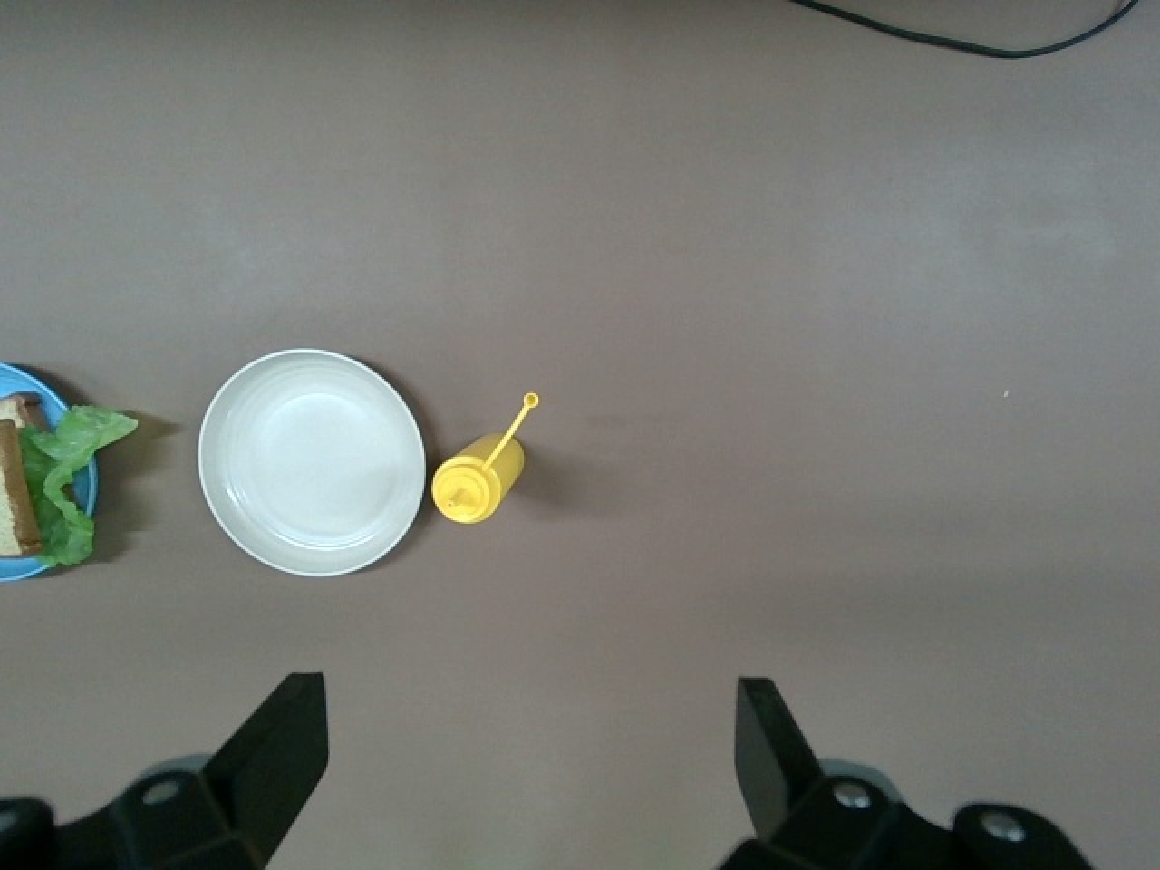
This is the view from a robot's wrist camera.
Claim one: the crinkled green lettuce leaf sits left of the yellow squeeze bottle near (x=473, y=481). Claim two: the crinkled green lettuce leaf sits right of the yellow squeeze bottle near (x=473, y=481). Which claim is true, the first claim or the second claim?
(A) the second claim (B) the first claim
Answer: B
Going to the yellow squeeze bottle near (x=473, y=481) after the crinkled green lettuce leaf, would the gripper head right or left?
(A) left (B) right
Answer: B
